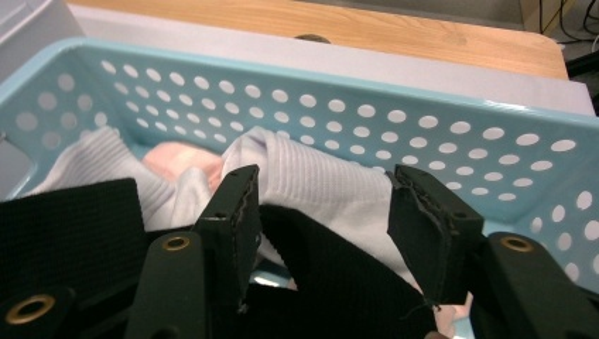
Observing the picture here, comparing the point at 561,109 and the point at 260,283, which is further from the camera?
the point at 561,109

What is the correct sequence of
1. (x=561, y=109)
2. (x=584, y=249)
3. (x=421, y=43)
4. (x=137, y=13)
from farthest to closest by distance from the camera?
(x=137, y=13), (x=421, y=43), (x=561, y=109), (x=584, y=249)

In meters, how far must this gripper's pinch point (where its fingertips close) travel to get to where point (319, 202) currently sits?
0.044

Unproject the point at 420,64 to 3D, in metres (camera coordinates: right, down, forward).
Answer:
(0.111, -0.096, 0.277)

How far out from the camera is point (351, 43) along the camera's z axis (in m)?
0.322

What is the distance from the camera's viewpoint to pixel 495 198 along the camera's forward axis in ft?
0.588

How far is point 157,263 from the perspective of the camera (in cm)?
6.2

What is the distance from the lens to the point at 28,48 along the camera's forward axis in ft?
0.629

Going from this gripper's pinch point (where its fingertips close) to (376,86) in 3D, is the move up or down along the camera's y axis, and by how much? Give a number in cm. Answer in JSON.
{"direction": "up", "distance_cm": 4.7}

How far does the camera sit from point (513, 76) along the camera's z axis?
0.265m

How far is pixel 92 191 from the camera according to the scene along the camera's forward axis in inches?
5.98

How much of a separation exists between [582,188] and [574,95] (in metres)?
0.161

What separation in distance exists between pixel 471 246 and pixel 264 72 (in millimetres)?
118

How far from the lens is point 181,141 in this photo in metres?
0.219

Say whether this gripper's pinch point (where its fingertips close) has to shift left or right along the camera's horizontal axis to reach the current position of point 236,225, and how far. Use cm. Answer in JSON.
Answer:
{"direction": "left", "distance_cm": 2.4}

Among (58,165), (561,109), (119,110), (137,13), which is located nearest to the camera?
(58,165)

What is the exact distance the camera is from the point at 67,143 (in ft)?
0.586

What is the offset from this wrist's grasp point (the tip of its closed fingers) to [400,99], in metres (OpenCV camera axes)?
(0.039, -0.041, 0.031)

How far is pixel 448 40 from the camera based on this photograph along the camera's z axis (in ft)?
1.051

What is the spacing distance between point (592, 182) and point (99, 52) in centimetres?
25.5

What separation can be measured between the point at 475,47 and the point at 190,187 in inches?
12.34

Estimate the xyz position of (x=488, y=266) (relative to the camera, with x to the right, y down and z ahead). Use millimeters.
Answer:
(41, 21, 66)

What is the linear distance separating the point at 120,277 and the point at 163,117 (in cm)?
10.4

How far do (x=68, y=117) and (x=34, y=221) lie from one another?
6.8 cm

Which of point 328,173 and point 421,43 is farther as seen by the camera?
point 421,43

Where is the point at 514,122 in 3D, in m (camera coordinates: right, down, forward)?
(0.097, -0.022, 0.136)
